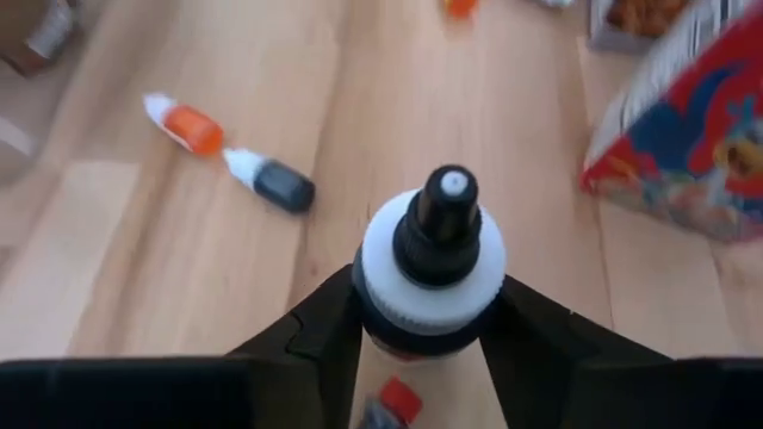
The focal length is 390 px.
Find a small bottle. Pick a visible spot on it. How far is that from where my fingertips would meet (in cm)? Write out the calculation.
Where the fingertips would meet: at (420, 285), depth: about 11.0 cm
Small bottle: at (184, 123), depth: about 18.9 cm
Forward = object depth - fingertip depth = 18.9 - 11.0 = 7.9 cm
Right of the fingertips: about -10.9 cm
Down from the fingertips: about -6.6 cm
Distance = sqrt(forward^2 + right^2 + down^2) = sqrt(7.9^2 + (-10.9)^2 + (-6.6)^2) = 15.0 cm
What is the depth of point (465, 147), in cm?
19.4
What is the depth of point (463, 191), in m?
0.064
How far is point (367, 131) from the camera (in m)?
0.200
